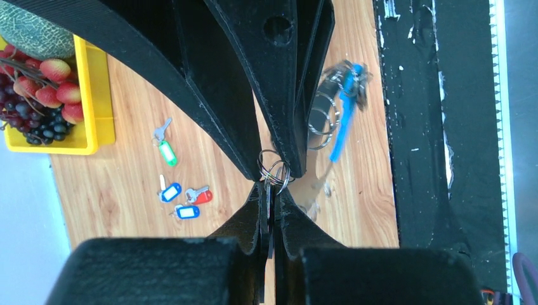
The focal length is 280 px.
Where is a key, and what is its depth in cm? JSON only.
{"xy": [159, 131], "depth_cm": 49.3}
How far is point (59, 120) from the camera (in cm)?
52.9
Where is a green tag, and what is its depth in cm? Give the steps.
Pixel: (167, 152)
Edge pixels: (162, 142), (173, 165)
Size in the image = sqrt((173 - 162)**2 + (165 - 142)**2) = 25 px
Real size ~ 4.7 cm
Distance = focal length * real size / size in the image = 280 * 4.7 / 25 = 52.6 cm
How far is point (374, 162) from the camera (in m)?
0.377
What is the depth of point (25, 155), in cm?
59.5
